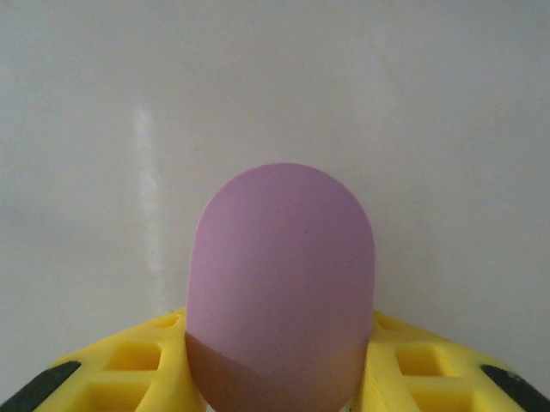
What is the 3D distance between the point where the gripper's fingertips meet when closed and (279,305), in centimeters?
3.1

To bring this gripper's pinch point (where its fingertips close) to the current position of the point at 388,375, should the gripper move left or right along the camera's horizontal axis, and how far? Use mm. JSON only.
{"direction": "right", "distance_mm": 19}

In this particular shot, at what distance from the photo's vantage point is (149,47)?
0.422 ft

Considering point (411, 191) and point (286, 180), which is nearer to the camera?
point (286, 180)

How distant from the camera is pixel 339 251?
0.068 metres

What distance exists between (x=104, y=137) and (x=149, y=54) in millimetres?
36

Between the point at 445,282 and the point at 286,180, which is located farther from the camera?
the point at 445,282

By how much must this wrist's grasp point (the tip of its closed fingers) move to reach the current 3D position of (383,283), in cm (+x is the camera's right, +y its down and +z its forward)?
(3.6, -0.8, 1.8)

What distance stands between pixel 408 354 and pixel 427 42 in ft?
0.336

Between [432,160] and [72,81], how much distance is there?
0.138 metres

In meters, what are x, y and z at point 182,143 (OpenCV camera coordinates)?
(-0.033, -0.023, 0.124)

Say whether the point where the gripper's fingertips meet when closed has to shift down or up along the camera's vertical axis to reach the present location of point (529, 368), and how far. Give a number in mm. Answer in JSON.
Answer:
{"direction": "down", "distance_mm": 17}

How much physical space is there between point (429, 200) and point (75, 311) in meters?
0.134

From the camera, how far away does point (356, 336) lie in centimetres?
7.1

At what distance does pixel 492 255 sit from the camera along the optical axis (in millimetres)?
108

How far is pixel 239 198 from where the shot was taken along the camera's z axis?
2.81 inches

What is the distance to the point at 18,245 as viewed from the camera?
13.0 cm

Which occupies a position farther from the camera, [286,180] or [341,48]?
[341,48]

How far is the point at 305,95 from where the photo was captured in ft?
0.392

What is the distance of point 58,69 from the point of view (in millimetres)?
133

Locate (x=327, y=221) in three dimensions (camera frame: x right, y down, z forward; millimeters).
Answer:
(11, 3, 69)

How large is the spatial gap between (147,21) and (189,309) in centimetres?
11.4

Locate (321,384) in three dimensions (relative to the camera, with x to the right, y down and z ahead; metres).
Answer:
(0.010, 0.036, 0.067)

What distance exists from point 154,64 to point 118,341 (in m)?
0.101

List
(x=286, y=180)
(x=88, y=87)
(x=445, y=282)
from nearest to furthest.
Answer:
(x=286, y=180)
(x=445, y=282)
(x=88, y=87)

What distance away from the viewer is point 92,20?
0.435 feet

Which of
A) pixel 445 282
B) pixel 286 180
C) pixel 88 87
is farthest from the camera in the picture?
pixel 88 87
